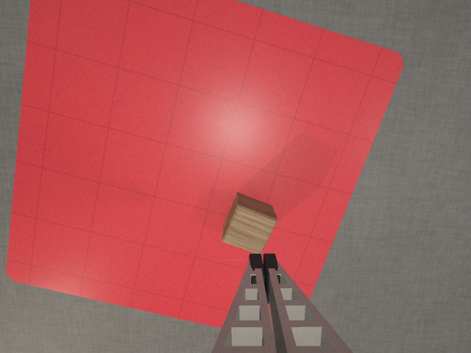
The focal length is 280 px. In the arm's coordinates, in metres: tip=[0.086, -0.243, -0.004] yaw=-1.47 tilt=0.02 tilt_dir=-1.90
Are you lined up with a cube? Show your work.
Cube: at (249, 223)
Where the gripper would land: (254, 221)
Gap right in the picture ≈ -0.004 m
Gap up in the picture ≈ -0.003 m
Picture right, in the arm's axes = (cos(yaw), sin(yaw)) = (cos(-1.47), sin(-1.47)) = (0.101, -0.995)
Picture up, in the arm's axes = (-sin(yaw), cos(yaw)) = (0.995, 0.101)
Move = gap right * picture right + gap up * picture up = -0.004 * (0.101, -0.995) + (-0.003) * (0.995, 0.101) = (-0.003, 0.004) m
New position = tip + move = (0.086, -0.243) + (-0.003, 0.004) = (0.083, -0.239) m
Distance to move = sqrt((-0.003)^2 + 0.004^2) = 0.005 m
Lined up (within 0.02 m)? 0.005 < 0.02, so yes
